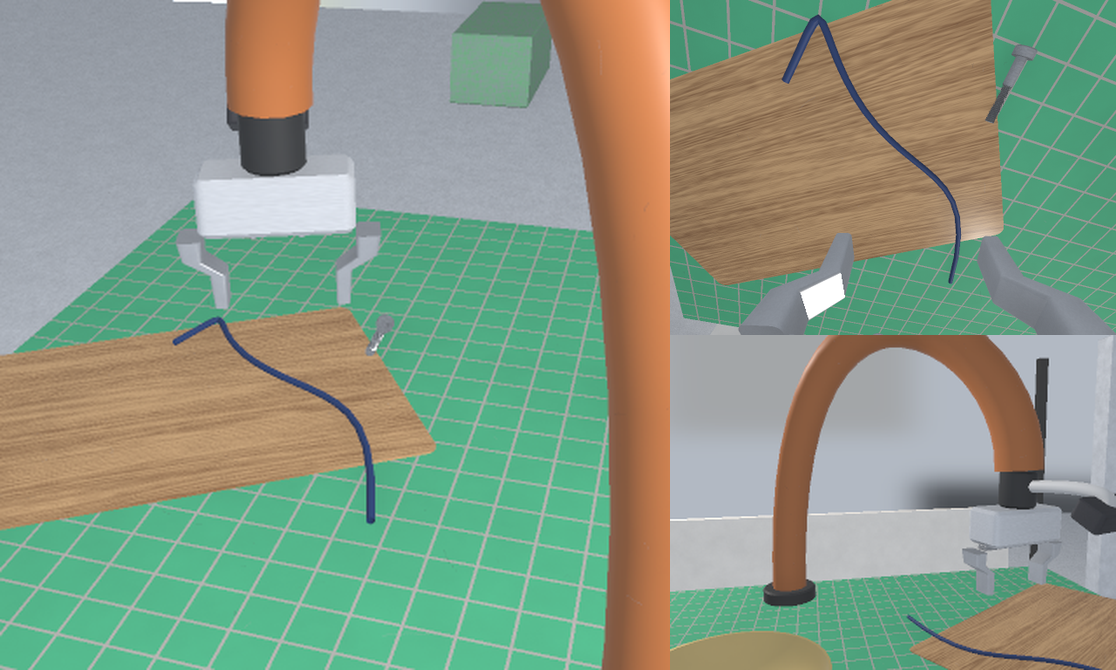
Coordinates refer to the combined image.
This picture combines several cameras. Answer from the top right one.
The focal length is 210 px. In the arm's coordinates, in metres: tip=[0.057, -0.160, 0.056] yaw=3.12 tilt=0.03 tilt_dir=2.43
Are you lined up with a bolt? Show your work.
Bolt: pixel (1011, 77)
Spot straight below the gripper: (908, 178)
Gap right in the image: about 0.073 m
Gap up in the image: about 0.093 m
Image right, in the arm's axes = (cos(yaw), sin(yaw)) = (cos(3.12), sin(3.12)) = (-1.000, 0.022)
Image up, in the arm's axes = (-sin(yaw), cos(yaw)) = (-0.022, -1.000)
Move = gap right * image right + gap up * image up = 0.073 * (-1.000, 0.022) + 0.093 * (-0.022, -1.000) = (-0.075, -0.091) m
Goal = tip + move = (0.057, -0.160) + (-0.075, -0.091) = (-0.018, -0.251) m
Distance to move = sqrt((-0.075)^2 + (-0.091)^2) = 0.118 m
Lined up (within 0.02 m)? 0.118 >= 0.02, so no
